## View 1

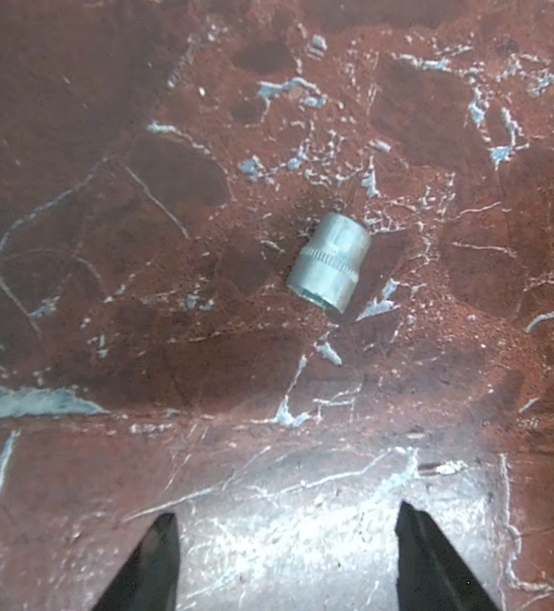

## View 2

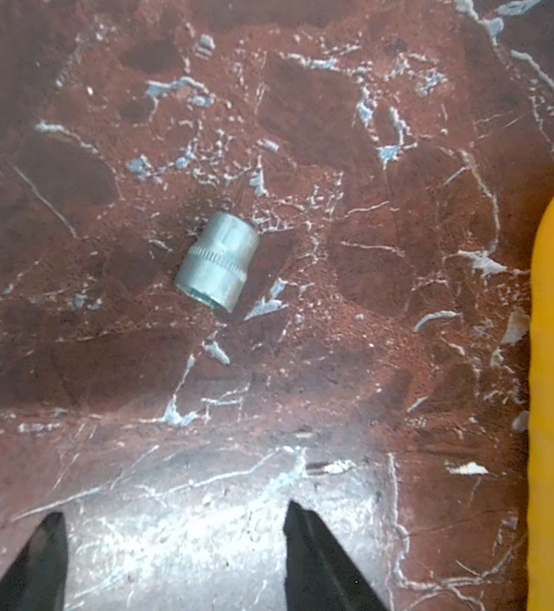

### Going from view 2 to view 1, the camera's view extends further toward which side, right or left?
left

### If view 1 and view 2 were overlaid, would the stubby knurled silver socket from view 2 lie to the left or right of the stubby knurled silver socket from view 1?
left

